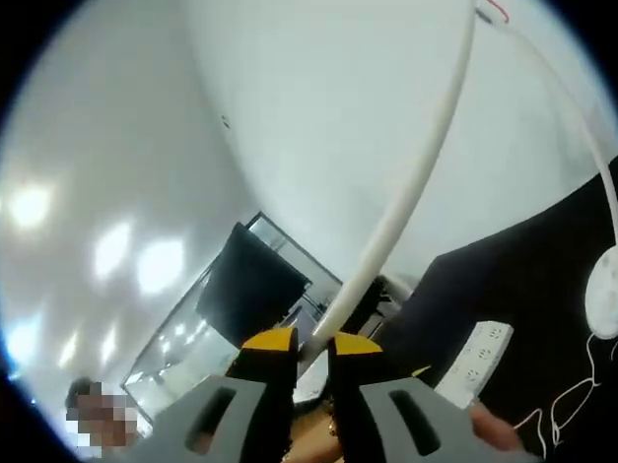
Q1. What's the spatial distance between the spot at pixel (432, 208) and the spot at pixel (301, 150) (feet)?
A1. roughly 2.1ft

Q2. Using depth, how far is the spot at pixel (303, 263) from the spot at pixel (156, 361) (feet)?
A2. Estimated: 13.0ft.

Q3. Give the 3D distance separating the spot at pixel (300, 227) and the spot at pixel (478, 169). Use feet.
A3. My estimate is 5.7ft.

